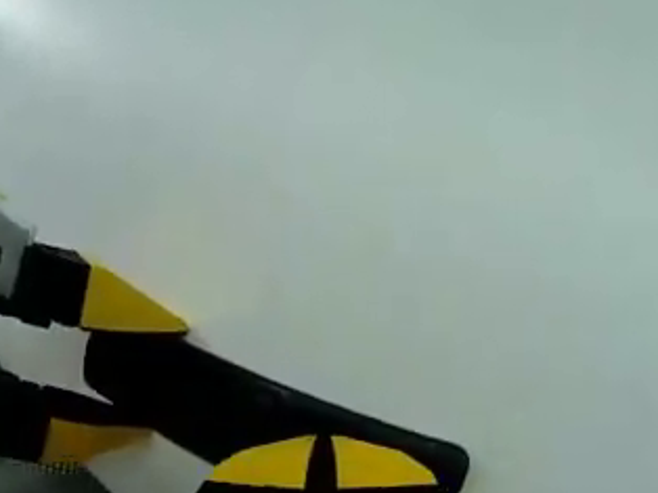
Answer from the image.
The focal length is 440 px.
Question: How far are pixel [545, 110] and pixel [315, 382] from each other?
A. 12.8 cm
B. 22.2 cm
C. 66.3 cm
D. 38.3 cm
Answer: A.

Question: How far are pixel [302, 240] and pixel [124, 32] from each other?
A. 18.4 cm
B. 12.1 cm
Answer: A.

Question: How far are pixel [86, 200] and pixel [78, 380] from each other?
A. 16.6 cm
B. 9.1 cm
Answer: B.

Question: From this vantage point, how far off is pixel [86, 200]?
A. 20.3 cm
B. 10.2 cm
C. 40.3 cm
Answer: A.

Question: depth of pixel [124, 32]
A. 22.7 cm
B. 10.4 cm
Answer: A.

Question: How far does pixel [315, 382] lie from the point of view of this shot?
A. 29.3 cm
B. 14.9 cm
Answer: B.

